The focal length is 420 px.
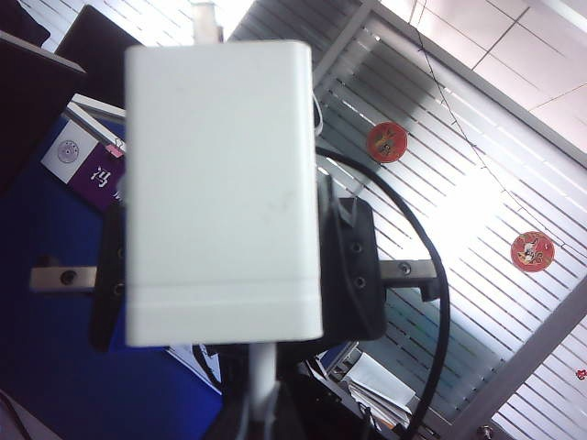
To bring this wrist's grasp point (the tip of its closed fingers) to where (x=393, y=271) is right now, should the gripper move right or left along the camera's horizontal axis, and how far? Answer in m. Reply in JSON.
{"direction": "right", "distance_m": 0.052}

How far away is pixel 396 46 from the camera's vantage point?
1.812 metres

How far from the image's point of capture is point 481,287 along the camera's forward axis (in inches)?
70.34

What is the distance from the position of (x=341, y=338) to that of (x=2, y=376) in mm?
795

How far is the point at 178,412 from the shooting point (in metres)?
0.678

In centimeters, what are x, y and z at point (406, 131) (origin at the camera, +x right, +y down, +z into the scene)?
(46.0, -39.1, 181.8)

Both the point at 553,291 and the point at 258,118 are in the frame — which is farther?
the point at 553,291

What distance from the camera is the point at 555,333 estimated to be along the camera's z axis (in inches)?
68.88

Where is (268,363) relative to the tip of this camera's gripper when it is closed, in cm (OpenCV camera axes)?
(0.2, -0.5, 0.3)

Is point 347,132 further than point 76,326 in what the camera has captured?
Yes

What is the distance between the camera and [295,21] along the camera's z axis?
1881mm

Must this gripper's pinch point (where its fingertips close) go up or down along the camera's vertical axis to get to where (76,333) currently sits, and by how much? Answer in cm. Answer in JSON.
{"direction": "down", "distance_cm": 14.7}

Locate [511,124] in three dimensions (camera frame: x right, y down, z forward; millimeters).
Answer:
(881, -407, 1758)

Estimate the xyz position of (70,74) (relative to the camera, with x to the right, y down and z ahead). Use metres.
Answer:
(-0.226, -0.143, 0.409)

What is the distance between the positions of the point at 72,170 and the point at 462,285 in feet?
5.208

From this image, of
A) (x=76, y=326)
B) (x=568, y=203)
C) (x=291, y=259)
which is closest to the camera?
(x=291, y=259)

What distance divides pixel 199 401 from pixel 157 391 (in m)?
0.072

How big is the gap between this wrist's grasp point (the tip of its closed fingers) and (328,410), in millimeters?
233

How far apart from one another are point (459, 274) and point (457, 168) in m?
0.457

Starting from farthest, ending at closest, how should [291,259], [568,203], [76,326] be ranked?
[568,203] > [76,326] > [291,259]

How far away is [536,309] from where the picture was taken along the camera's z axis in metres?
1.768

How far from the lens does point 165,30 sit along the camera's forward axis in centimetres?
193.3

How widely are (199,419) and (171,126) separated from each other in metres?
0.686

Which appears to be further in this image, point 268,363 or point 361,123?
point 361,123

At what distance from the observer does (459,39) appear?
71.68 inches

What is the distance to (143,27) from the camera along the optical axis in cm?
194.4

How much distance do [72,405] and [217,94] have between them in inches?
30.95
